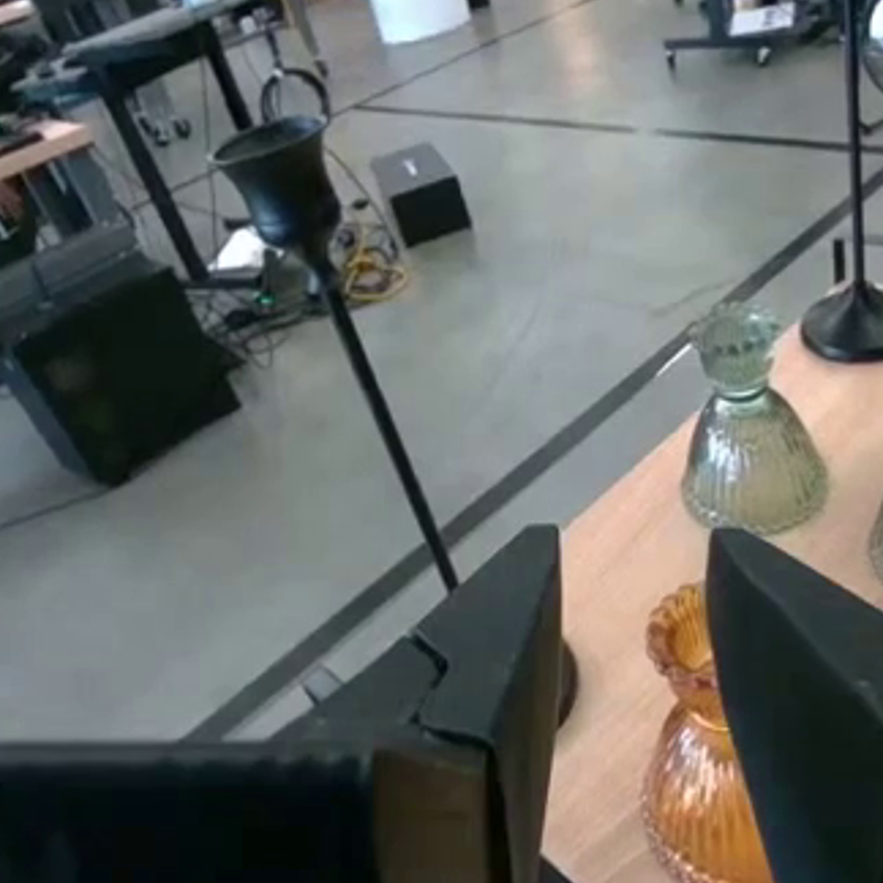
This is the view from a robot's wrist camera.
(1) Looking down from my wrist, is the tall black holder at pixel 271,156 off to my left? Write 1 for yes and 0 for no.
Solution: 1
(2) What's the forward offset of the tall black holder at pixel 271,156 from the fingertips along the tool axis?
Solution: roughly 13 centimeters
